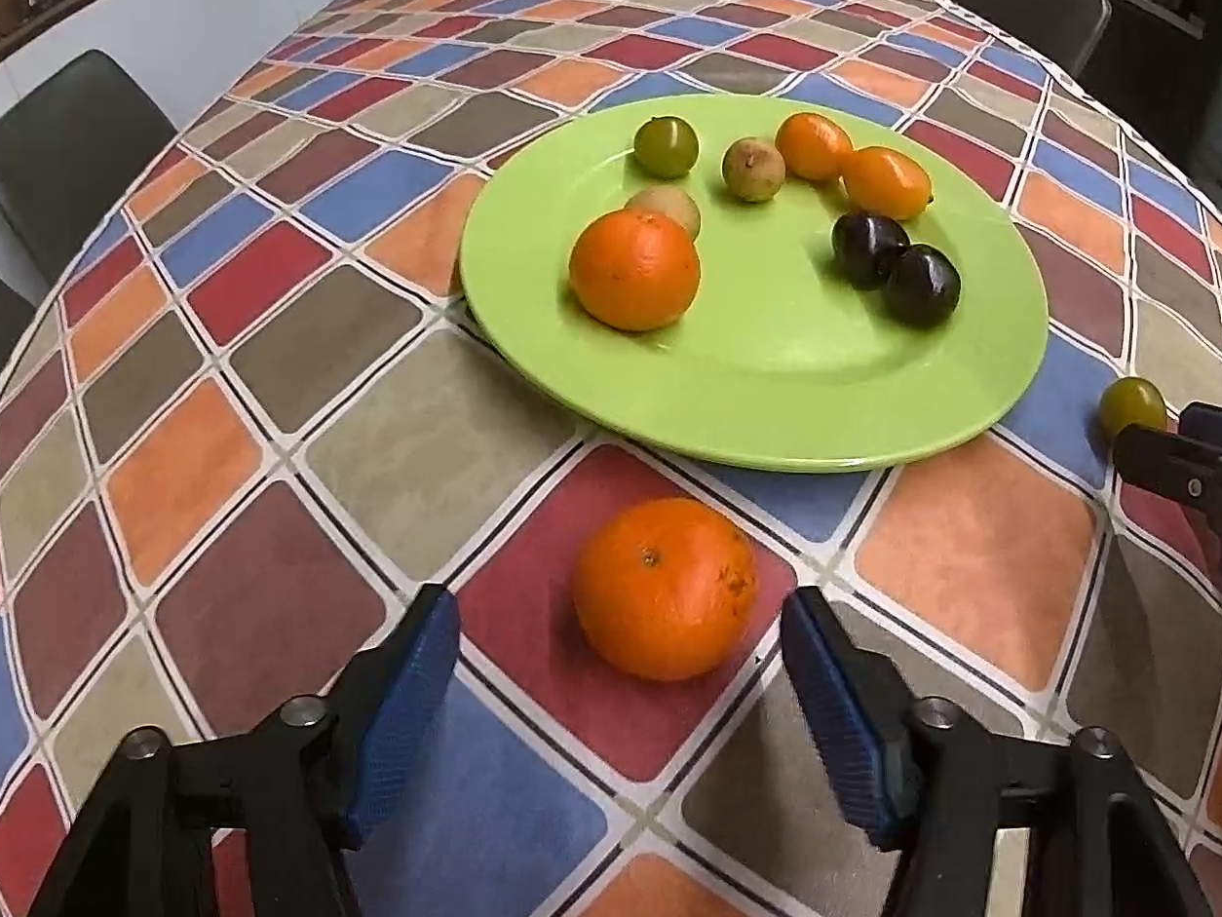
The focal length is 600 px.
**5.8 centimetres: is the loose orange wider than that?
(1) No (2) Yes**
1

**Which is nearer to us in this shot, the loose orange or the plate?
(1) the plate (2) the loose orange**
2

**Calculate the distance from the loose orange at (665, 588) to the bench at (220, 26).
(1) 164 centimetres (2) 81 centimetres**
1

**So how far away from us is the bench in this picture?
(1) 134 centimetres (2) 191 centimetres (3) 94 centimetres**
3

